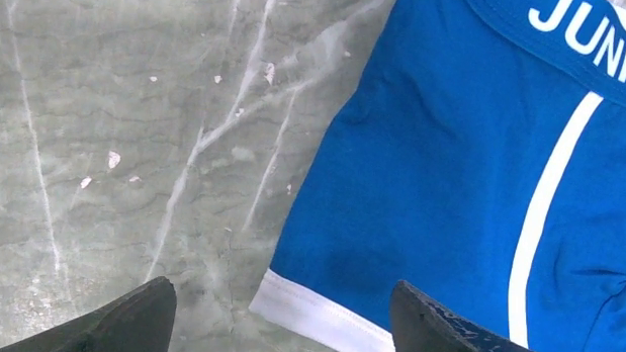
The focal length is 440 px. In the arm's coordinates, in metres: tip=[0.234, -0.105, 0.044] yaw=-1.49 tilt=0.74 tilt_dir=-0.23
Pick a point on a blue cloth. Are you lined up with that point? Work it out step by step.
Blue cloth: at (515, 183)
Going straight down, the gripper lands at: (261, 260)
Gap right in the picture ≈ 0.116 m
Gap up in the picture ≈ 0.031 m
Picture right, in the arm's axes = (cos(yaw), sin(yaw)) = (cos(-1.49), sin(-1.49)) = (0.081, -0.997)
Picture up, in the arm's axes = (-sin(yaw), cos(yaw)) = (0.997, 0.081)
Move = gap right · picture right + gap up · picture up = 0.116 · (0.081, -0.997) + 0.031 · (0.997, 0.081) = (0.040, -0.113) m
Target = tip + move = (0.234, -0.105) + (0.040, -0.113) = (0.274, -0.218) m
Length of the move = √(0.040² + (-0.113)²) = 0.120 m
Lined up (within 0.02 m)? 0.120 ≥ 0.02, so no
